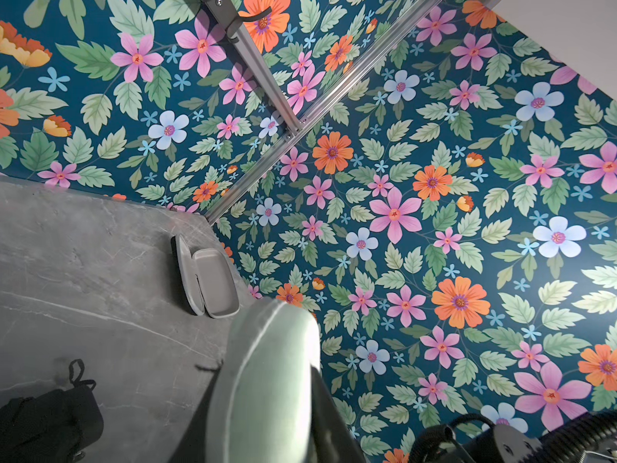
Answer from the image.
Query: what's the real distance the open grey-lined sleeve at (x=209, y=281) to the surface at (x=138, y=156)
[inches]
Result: Approximately 12.0 inches.
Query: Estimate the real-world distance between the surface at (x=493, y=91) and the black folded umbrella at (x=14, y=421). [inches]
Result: Approximately 40.3 inches.
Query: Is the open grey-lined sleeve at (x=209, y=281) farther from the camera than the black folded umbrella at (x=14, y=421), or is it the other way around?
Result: The open grey-lined sleeve.
